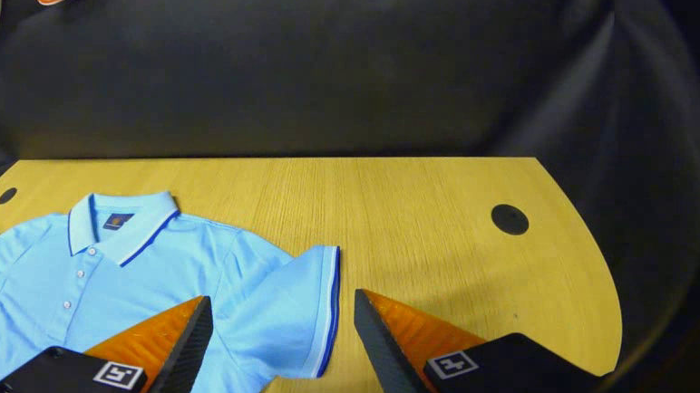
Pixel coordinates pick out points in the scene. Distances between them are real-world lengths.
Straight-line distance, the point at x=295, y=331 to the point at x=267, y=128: 29.1 cm.
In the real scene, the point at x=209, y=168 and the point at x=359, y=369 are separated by 35.7 cm, point to point.
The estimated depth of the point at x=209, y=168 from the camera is 38.8 cm.
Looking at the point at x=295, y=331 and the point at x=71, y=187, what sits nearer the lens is the point at x=295, y=331.
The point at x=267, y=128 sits 37.2 cm from the camera.
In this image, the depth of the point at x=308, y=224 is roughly 32.8 cm.
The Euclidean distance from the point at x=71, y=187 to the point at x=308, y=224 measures 39.7 cm.
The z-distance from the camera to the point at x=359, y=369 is 20.4 cm.
